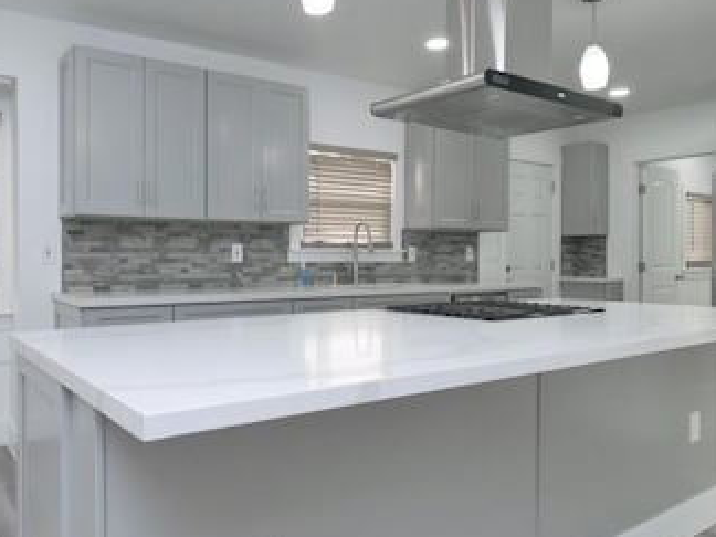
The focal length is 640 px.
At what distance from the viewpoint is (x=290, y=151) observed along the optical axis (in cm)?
417

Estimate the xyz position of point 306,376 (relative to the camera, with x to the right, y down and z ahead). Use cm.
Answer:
(-10, 20, 119)

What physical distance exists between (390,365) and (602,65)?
2263mm

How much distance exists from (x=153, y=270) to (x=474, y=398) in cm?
271

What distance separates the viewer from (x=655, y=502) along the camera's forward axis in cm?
258

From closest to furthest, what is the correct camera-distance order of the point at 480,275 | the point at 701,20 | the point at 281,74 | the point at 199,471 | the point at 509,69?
the point at 199,471 → the point at 509,69 → the point at 701,20 → the point at 281,74 → the point at 480,275

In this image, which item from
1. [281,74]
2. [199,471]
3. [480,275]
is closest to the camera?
[199,471]

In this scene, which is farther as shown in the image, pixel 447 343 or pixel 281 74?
pixel 281 74

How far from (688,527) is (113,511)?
7.94ft

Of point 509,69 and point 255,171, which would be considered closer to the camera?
point 509,69

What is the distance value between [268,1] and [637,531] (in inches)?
117

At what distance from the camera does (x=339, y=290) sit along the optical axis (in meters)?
4.08

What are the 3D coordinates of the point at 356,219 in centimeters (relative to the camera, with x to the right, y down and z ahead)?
(-3, -39, 513)

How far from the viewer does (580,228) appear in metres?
6.37

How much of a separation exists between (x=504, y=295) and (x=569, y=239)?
192cm

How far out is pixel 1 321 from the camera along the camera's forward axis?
363 cm

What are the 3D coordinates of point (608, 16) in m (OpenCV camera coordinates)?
(1.39, -1.42, 3.73)

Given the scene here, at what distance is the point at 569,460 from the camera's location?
7.22 ft

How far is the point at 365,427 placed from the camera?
5.31 feet

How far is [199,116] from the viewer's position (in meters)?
3.78

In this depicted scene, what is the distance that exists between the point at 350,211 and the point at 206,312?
188 cm

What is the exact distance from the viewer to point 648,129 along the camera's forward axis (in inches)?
240

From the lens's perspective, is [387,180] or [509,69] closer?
[509,69]
